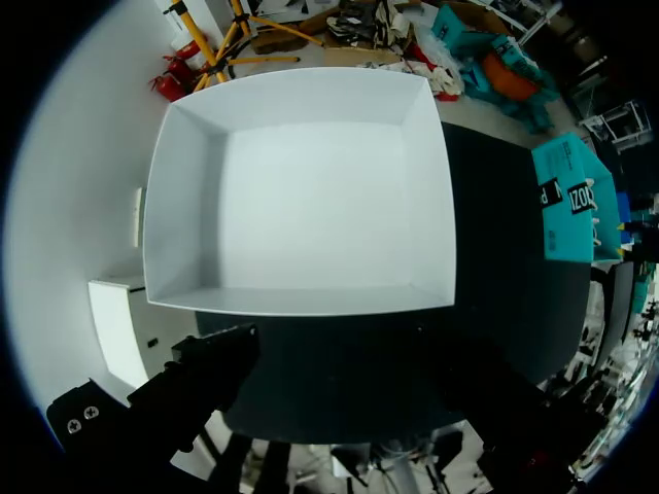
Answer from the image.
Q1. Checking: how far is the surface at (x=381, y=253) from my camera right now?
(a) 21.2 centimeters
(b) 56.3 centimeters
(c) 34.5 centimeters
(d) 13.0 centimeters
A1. c

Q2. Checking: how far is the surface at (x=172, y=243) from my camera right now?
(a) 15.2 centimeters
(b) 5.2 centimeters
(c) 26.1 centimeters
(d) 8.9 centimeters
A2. c

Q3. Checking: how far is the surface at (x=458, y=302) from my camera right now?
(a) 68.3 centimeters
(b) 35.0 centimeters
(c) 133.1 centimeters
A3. b

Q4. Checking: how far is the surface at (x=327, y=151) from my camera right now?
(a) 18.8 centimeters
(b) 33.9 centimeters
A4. b

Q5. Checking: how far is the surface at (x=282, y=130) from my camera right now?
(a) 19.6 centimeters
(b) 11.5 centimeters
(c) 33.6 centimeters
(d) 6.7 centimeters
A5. c

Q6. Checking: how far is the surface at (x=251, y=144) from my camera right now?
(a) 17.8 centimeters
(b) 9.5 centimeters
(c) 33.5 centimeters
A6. c

